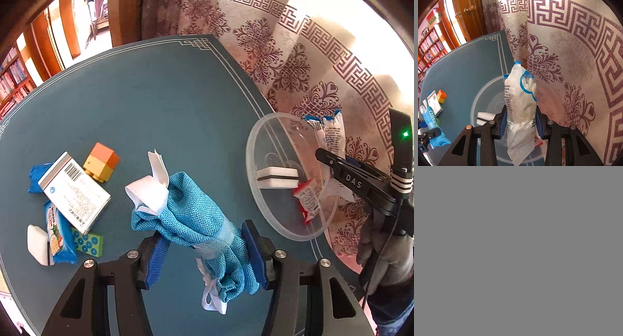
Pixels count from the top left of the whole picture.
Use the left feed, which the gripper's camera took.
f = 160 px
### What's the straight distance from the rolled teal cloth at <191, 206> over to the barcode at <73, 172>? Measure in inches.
7.0 inches

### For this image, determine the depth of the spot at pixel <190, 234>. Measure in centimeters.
8.8 centimeters

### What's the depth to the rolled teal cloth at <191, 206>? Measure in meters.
0.091 meters

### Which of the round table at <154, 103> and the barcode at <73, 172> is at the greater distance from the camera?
the round table

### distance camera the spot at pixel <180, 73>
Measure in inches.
10.4 inches

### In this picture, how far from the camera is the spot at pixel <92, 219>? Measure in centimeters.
15.0 centimeters

